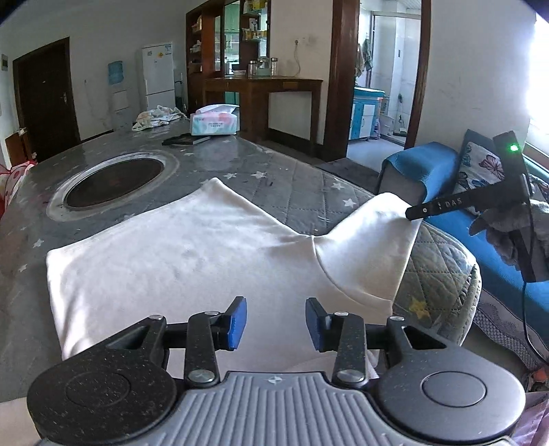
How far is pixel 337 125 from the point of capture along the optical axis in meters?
2.116

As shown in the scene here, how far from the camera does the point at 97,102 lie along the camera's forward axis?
9.369 feet

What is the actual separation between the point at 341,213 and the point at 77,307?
1.131ft

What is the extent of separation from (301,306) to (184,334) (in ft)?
0.460

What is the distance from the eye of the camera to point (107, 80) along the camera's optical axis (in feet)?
9.009

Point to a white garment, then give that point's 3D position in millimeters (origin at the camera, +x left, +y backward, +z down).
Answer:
[192, 254], at (91, -265, 14)

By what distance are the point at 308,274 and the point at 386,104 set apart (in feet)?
12.962

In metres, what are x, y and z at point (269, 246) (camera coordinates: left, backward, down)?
(0.008, -0.277, 0.006)

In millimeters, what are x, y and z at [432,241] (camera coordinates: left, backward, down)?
(-214, -302, 1)

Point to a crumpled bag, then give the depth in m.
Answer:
(154, 117), 0.836 m

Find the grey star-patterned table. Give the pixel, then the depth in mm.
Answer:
(302, 192), 391 mm

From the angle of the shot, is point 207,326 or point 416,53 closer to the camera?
point 207,326

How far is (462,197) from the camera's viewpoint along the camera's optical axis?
24.4 cm

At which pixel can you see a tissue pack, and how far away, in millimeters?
(214, 124), 601 millimeters

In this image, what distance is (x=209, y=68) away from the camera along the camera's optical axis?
3300 mm

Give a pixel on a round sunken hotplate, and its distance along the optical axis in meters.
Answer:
[115,178], 0.452 meters

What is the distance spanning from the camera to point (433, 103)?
1280 mm

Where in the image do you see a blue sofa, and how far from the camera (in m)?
[446,178], 1.047 m

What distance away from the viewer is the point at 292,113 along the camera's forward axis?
7.665 ft

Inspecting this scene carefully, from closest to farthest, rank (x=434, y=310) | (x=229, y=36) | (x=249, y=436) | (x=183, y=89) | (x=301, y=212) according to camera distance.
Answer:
(x=249, y=436) < (x=434, y=310) < (x=301, y=212) < (x=229, y=36) < (x=183, y=89)

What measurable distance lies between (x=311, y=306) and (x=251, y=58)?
3353 mm

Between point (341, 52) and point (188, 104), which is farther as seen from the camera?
point (188, 104)

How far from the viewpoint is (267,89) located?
1.650 m
